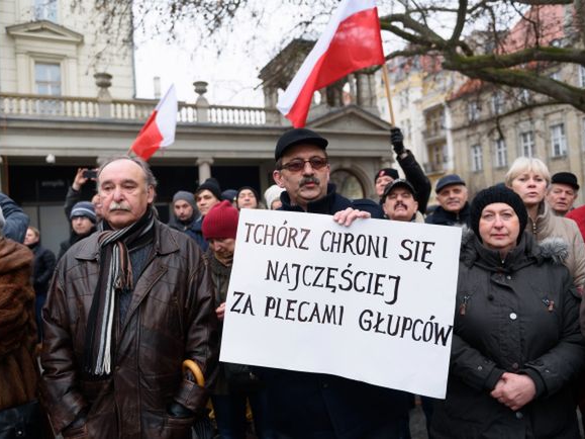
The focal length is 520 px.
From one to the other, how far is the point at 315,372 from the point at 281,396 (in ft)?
0.99

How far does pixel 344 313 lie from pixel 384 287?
0.76 ft

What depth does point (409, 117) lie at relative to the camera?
5852cm

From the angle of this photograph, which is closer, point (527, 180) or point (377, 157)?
point (527, 180)

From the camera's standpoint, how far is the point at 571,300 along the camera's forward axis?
2.62 metres

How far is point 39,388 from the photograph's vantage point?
2.68 meters

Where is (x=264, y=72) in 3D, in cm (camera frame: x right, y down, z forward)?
(-66, -341, 1202)

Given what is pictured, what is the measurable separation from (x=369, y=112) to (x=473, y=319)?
70.8 feet

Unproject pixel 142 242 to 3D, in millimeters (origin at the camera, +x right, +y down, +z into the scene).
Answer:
(-773, 117, 2673)

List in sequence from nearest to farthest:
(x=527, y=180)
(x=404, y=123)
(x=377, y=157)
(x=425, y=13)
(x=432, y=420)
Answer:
(x=432, y=420) → (x=527, y=180) → (x=425, y=13) → (x=377, y=157) → (x=404, y=123)

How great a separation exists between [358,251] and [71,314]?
144cm

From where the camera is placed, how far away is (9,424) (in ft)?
8.73

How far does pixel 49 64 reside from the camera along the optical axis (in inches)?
856

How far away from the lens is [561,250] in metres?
2.64

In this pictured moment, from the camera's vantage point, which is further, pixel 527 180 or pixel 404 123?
pixel 404 123

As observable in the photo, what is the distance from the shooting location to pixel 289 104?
388cm

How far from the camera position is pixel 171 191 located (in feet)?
71.2

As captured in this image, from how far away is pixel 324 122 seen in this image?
867 inches

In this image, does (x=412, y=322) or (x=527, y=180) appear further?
(x=527, y=180)

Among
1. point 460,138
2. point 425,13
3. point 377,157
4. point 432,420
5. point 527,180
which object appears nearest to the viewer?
point 432,420

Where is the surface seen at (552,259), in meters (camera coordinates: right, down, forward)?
(1.33, 0.20, 2.67)

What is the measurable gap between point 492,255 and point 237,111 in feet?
65.2

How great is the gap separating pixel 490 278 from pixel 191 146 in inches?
734
